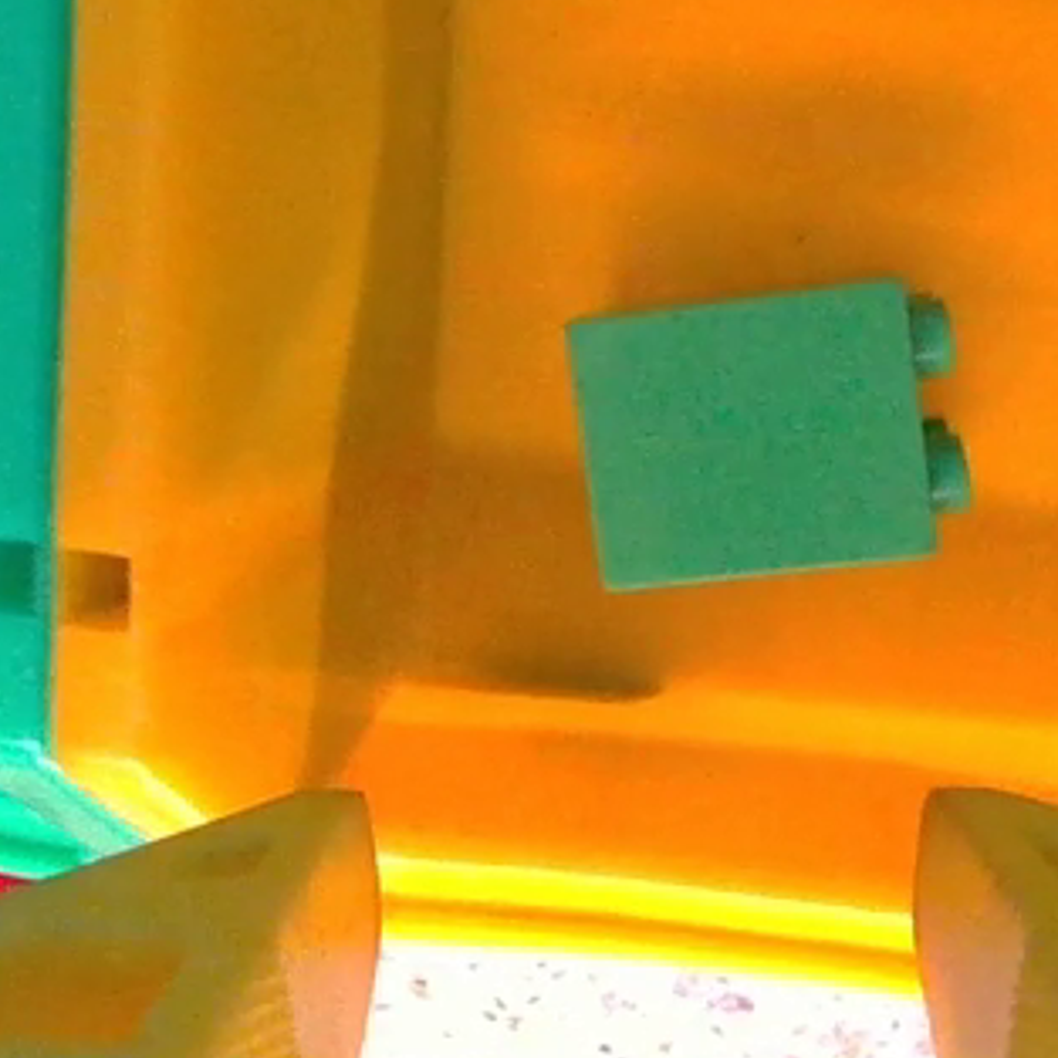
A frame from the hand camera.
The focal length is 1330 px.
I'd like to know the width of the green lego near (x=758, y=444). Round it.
0.04 m
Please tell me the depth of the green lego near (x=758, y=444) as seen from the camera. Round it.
0.15 m
